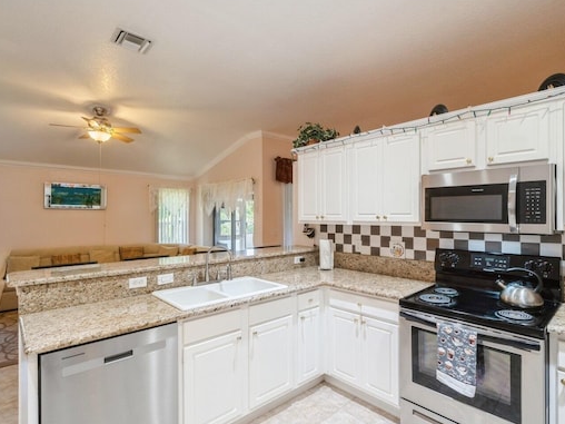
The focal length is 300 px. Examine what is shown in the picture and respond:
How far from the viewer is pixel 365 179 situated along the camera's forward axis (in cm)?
256

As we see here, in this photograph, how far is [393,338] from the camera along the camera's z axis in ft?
6.84

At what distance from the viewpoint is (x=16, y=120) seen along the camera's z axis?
4241mm

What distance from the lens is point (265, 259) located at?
2883 millimetres

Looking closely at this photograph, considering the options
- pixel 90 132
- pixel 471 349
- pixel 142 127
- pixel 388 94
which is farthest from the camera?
pixel 142 127

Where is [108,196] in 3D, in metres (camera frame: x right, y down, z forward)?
(-3.55, -0.31, 6.41)

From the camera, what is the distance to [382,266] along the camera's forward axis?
9.11ft

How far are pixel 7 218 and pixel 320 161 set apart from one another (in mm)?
5742

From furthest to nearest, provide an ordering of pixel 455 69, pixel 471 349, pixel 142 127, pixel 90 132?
pixel 142 127
pixel 90 132
pixel 455 69
pixel 471 349

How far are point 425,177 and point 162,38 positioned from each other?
2.30 m

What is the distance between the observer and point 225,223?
264 inches

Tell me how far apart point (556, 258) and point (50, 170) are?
7342 mm

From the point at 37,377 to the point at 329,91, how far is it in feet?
10.2

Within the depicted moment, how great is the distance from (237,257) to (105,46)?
81.6 inches

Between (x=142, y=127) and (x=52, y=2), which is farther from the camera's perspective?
(x=142, y=127)

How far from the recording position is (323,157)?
9.54 feet

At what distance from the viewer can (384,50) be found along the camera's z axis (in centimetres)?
238

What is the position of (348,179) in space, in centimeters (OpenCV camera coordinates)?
(60, -29, 269)

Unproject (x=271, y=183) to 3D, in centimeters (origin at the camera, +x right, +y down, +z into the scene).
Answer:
(-16, -47, 497)

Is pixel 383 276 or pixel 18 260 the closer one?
pixel 383 276

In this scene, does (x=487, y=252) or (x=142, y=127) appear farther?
(x=142, y=127)

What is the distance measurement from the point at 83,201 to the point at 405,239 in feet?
20.0

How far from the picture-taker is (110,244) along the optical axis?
6385 millimetres
